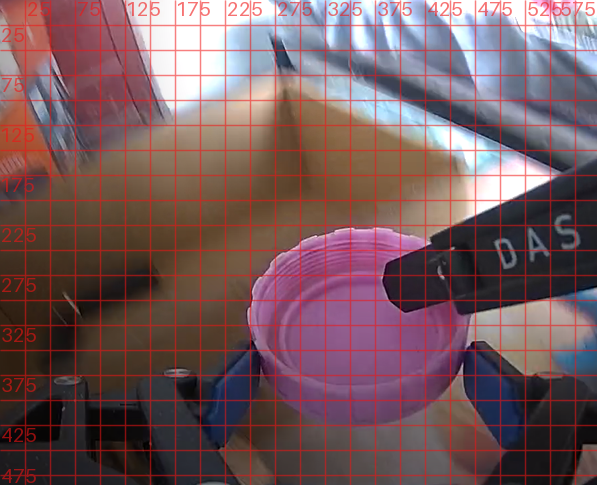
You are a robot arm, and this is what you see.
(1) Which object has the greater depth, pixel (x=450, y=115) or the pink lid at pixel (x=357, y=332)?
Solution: pixel (x=450, y=115)
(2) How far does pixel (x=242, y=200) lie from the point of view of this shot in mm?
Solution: roughly 441 mm
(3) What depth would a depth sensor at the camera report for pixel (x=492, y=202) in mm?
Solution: roughly 383 mm
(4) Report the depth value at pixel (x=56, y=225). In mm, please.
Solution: roughly 374 mm
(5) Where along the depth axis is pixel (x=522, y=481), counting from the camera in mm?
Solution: roughly 60 mm
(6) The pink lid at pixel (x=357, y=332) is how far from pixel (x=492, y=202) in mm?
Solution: roughly 279 mm
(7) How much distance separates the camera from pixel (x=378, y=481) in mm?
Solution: roughly 228 mm
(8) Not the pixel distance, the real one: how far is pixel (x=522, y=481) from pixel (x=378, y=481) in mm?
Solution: roughly 188 mm
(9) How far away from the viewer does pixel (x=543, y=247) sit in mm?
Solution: roughly 80 mm
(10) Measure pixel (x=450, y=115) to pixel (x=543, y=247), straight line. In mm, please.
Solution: roughly 718 mm
